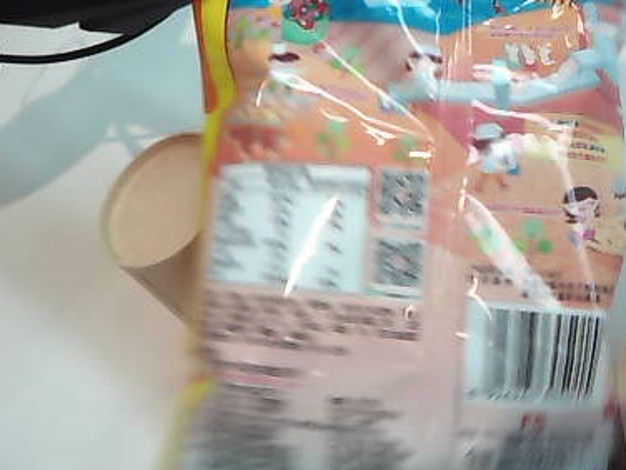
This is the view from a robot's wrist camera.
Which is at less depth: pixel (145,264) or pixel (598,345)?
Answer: pixel (598,345)
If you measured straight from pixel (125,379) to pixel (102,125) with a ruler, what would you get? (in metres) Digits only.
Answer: 0.186
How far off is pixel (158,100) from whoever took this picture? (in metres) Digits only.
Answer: 0.459
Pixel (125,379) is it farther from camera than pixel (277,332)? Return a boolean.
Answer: true
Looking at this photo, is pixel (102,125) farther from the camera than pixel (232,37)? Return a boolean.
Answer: true
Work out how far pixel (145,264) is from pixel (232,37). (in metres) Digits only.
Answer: 0.079
